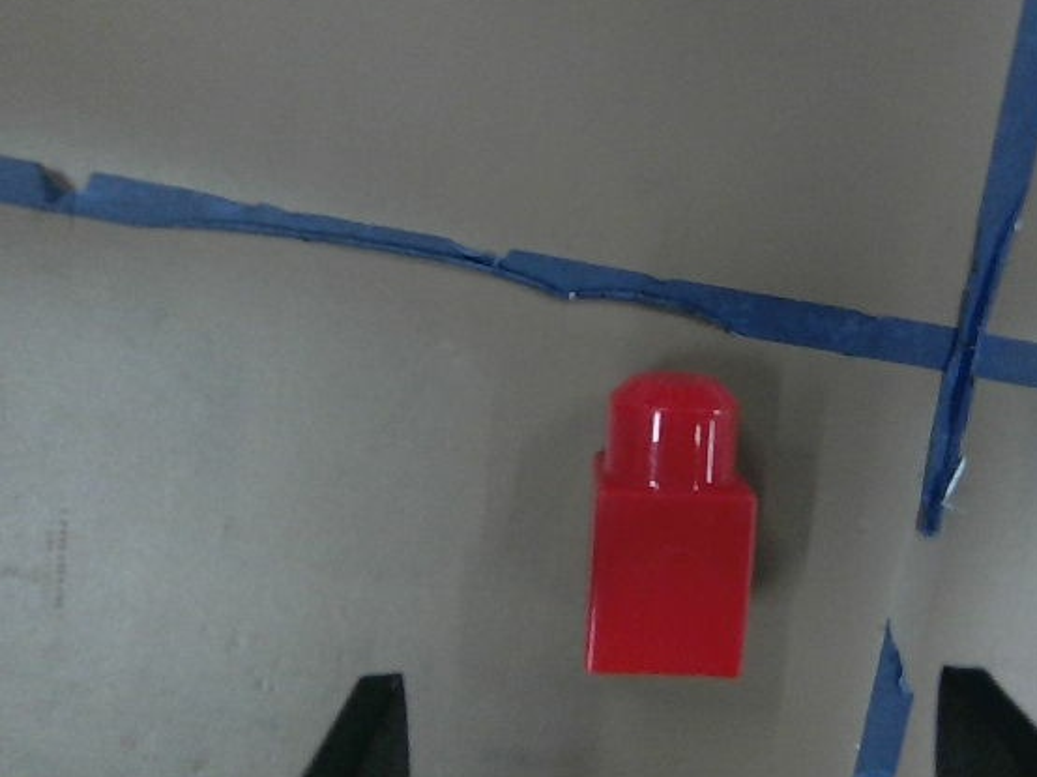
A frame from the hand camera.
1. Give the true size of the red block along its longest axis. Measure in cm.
5.9cm.
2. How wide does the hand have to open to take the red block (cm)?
3.0cm.
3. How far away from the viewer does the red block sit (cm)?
16.6cm.
